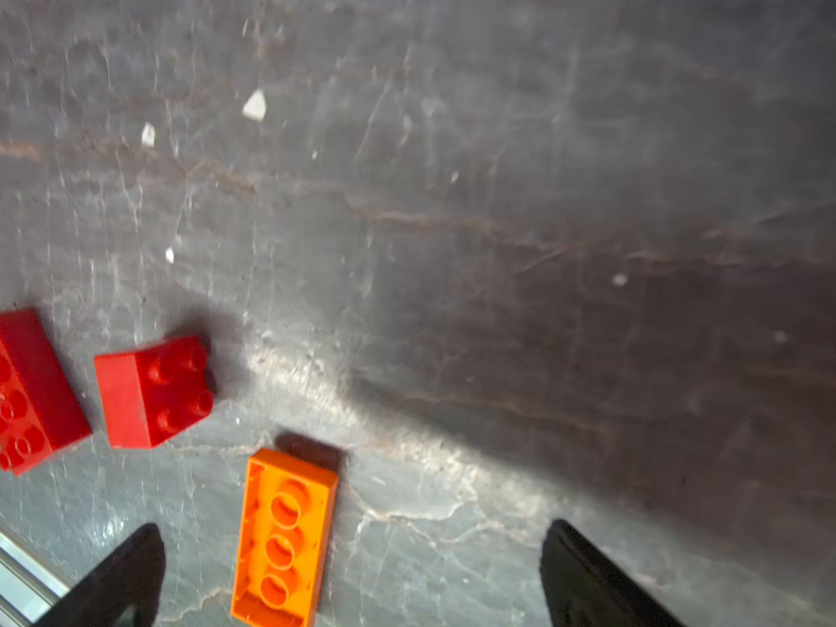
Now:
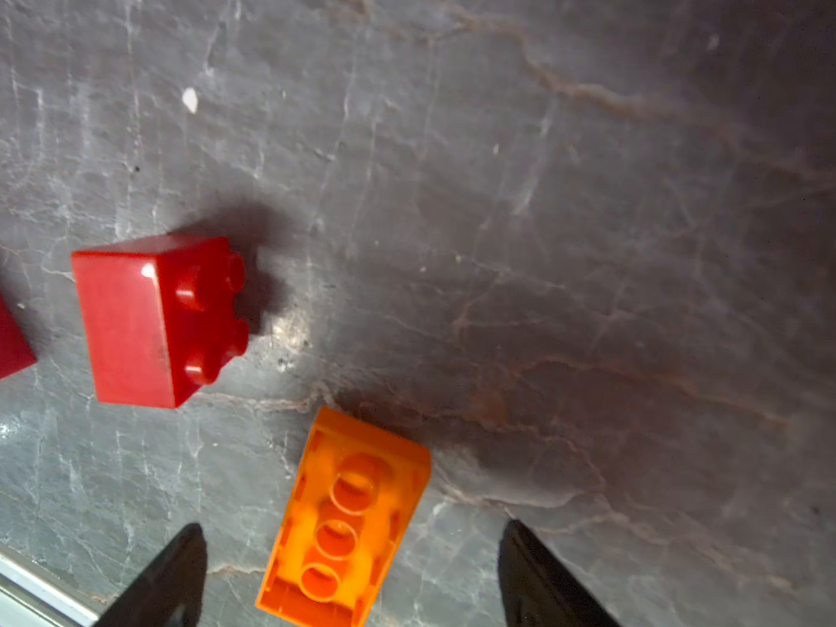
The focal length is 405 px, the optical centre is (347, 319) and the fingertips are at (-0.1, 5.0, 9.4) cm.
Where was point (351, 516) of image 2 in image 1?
[285, 531]
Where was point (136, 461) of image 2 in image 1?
[154, 503]
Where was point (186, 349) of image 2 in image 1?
[157, 409]
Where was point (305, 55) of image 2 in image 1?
[227, 221]
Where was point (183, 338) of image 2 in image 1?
[154, 402]
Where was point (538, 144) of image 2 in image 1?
[368, 252]
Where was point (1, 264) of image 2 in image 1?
[72, 369]
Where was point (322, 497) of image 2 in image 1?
[266, 518]
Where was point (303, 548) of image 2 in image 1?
[260, 563]
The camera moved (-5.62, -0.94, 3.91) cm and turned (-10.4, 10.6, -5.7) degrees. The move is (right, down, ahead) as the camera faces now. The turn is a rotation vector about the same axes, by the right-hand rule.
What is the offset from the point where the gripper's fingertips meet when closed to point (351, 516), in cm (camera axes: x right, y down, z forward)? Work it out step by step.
Same point in image 1: (285, 531)
Lens distortion: small
Corrected for the turn = (285, 531) rotated by (10.4, -10.6, 5.7) degrees = (196, 442)
Disparity in x = 196 - 351 = -155 px
Pixels from centre = 196 - 347 = -151 px
Depth = (focal length * move right - pixels from centre * move ahead) / disparity = (405 * (-5.62) - (-151) * 3.91) / (-155) = (-2276.1 - (-590.41)) / (-155) = -1685.69 / (-155) = 10.9 cm
Right of the camera: about 0.1 cm
Down from the camera: about 5.0 cm
Offset = (right, down, depth) - fingertips = (0.1, 5.0, 10.9) - (-0.1, 5.0, 9.4) = (0.2, 0.0, 1.5) cm
Between the fingers? maybe
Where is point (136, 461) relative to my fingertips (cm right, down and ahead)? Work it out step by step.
Same point in image 1: (154, 503)
Lens distortion: small
Corrected for the turn = (154, 503) rotated by (10.4, -10.6, 5.7) degrees = (53, 411)
Disparity in x = 53 - 136 = -83 px
Pixels from centre = 53 - 347 = -294 px
Depth = (focal length * move right - pixels from centre * move ahead) / disparity = (405 * (-5.62) - (-294) * 3.91) / (-83) = (-2276.1 - (-1149.54)) / (-83) = -1126.56 / (-83) = 13.6 cm
Right of the camera: about -7.1 cm
Down from the camera: about 4.5 cm
Offset = (right, down, depth) - fingertips = (-7.1, 4.5, 13.6) - (-0.1, 5.0, 9.4) = (-7.0, -0.5, 4.2) cm
Between the fingers? no
